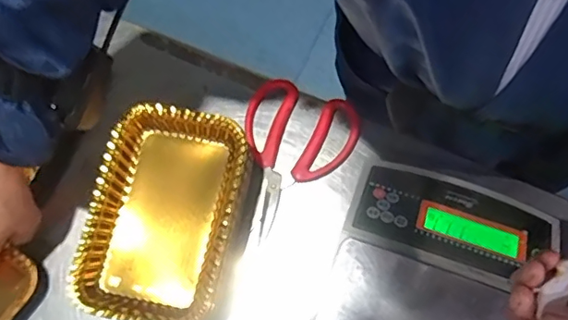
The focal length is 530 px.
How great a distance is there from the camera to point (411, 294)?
41.9 centimetres

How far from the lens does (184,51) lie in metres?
0.607

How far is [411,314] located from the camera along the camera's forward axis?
1.352 ft

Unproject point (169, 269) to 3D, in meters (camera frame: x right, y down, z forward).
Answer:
(-0.104, 0.101, 0.487)

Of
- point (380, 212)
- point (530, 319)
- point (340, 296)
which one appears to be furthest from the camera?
point (380, 212)

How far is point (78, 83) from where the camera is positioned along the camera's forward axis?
1.460 ft

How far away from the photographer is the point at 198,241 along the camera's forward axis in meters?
0.498

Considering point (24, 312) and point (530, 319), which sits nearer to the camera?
point (530, 319)

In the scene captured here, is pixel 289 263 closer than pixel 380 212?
No

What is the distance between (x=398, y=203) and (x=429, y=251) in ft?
0.170

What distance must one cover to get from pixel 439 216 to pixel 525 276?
180 mm

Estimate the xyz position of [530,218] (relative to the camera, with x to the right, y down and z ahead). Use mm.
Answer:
(229, 55, 477)

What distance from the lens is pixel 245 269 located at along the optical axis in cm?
51.6

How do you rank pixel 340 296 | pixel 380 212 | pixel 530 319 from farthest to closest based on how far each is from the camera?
1. pixel 380 212
2. pixel 340 296
3. pixel 530 319

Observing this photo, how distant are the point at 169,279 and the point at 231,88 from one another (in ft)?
0.720

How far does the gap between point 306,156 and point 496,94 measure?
10.44 inches

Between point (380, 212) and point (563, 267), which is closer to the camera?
point (563, 267)

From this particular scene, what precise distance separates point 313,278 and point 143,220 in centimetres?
17.1

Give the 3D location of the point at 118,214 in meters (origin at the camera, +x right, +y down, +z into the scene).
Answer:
(-0.152, 0.051, 0.499)

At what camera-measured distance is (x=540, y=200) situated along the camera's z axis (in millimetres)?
523

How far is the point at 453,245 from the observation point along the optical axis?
0.451m

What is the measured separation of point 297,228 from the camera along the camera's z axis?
1.741 feet

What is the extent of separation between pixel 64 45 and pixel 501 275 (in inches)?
15.29
